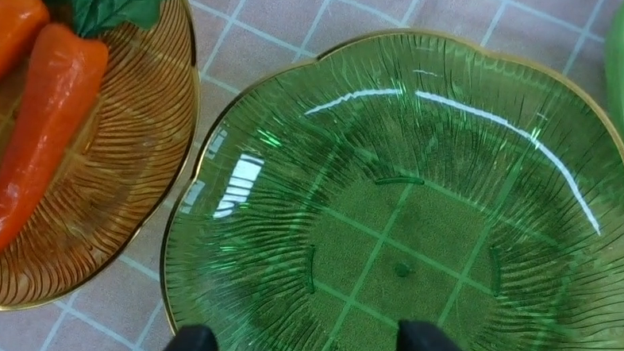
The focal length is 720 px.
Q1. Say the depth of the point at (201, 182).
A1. 37.9 centimetres

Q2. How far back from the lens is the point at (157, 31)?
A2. 42.0 centimetres

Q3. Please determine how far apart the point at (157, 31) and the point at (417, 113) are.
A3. 15.8 centimetres

